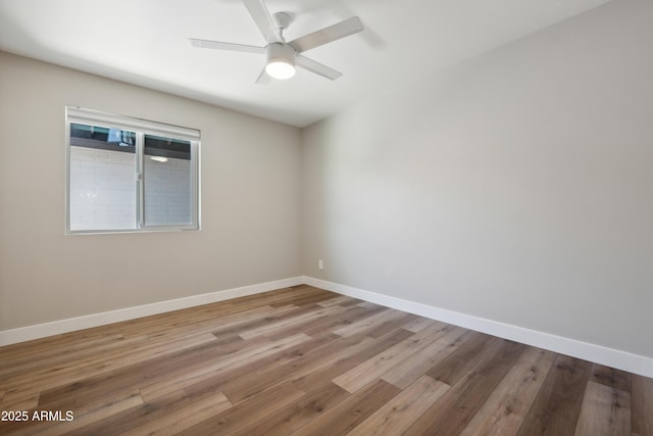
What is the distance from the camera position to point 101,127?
2.71 m

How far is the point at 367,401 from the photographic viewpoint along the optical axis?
4.99ft

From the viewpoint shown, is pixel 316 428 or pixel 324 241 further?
pixel 324 241

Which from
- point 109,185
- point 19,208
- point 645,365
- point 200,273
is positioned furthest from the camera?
point 200,273

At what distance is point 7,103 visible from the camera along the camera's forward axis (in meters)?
2.27

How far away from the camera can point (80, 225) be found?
2621mm

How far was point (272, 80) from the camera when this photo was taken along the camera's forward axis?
276 centimetres

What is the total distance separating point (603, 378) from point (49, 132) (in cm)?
460

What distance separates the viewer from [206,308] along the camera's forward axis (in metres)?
3.12

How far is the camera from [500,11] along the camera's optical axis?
6.33 feet

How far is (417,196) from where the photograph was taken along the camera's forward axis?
287cm

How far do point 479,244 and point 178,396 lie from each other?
8.21 feet

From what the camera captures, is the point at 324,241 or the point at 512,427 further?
the point at 324,241

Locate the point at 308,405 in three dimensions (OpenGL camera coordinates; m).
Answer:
(-0.10, -1.02, -1.50)

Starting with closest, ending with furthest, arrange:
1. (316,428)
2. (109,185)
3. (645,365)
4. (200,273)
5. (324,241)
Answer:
(316,428) < (645,365) < (109,185) < (200,273) < (324,241)

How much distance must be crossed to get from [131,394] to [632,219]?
3295mm

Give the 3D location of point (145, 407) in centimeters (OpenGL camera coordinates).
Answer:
(-98, -102, -149)

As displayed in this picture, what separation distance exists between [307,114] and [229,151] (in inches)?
45.3

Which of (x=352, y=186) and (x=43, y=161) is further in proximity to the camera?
(x=352, y=186)

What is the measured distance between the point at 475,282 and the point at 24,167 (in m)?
4.03

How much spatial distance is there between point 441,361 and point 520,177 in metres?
1.57

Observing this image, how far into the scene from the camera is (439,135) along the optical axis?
8.90 ft

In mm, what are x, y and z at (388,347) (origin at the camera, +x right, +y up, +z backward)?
(484, -1017, -2166)
